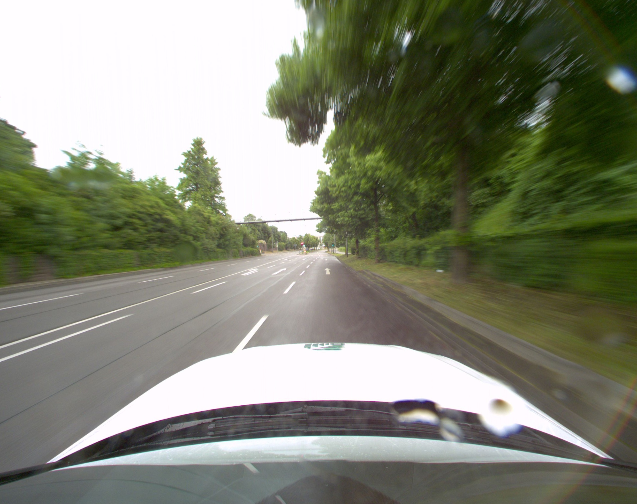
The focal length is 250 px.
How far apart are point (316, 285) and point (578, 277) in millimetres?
7968

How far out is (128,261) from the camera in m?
16.6

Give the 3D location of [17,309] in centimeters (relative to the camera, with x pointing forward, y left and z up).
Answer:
(695, 819, -154)

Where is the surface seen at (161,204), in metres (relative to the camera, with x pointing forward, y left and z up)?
(21.45, 13.35, 3.98)

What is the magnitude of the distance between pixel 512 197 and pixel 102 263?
75.5ft

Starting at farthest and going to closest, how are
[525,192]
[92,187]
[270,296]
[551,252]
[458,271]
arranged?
[92,187] → [525,192] → [270,296] → [458,271] → [551,252]

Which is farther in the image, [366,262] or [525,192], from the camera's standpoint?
[366,262]

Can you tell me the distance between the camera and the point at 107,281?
44.0 ft

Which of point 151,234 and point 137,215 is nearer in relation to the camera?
point 137,215

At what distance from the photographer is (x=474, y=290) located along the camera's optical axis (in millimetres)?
5945

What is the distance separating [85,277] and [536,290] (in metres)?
18.6

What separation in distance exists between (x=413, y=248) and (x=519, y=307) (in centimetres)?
719

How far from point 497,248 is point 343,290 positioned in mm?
4954

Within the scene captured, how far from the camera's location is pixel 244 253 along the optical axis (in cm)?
4419

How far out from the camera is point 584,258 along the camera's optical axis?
4195 millimetres

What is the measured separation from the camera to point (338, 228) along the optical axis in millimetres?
29769

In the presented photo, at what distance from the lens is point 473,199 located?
59.9ft

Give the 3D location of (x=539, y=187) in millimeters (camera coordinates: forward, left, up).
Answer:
(11129, -9971, 2856)

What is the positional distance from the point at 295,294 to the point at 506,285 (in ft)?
19.7

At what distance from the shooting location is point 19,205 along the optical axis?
10897 mm

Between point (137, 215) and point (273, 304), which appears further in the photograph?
point (137, 215)

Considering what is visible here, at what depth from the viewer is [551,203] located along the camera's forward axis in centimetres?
1107

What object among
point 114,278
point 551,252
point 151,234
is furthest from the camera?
point 151,234
